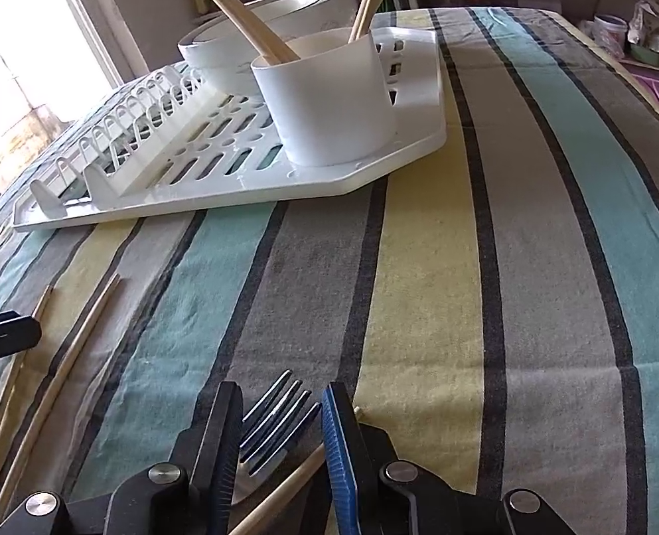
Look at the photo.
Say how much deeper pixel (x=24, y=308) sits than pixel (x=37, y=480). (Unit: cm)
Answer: Approx. 9.1 centimetres
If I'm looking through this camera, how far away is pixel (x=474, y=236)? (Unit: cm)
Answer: Approx. 17.3 centimetres
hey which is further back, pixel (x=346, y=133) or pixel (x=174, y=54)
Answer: Pixel (x=174, y=54)
